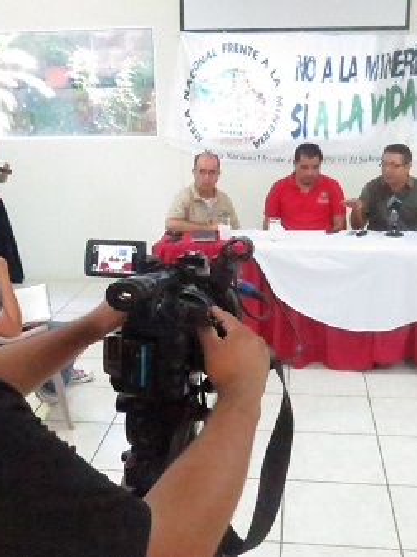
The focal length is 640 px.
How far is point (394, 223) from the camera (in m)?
3.309
